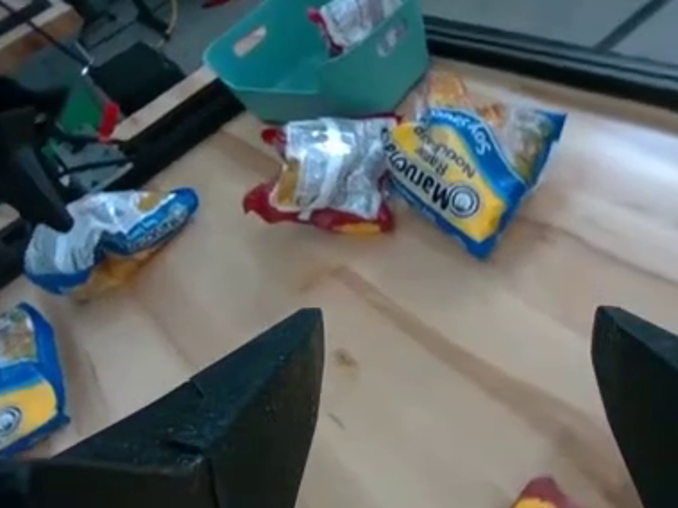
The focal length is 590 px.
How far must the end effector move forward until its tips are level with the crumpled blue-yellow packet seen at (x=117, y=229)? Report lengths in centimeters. 33.8cm.
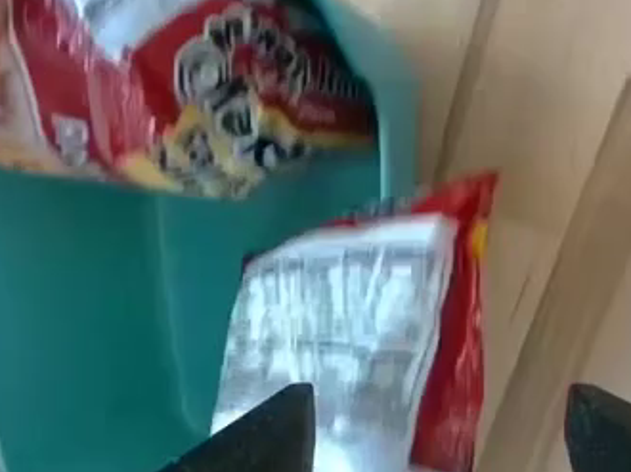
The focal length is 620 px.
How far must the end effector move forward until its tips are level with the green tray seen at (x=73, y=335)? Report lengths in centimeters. 12.0cm.
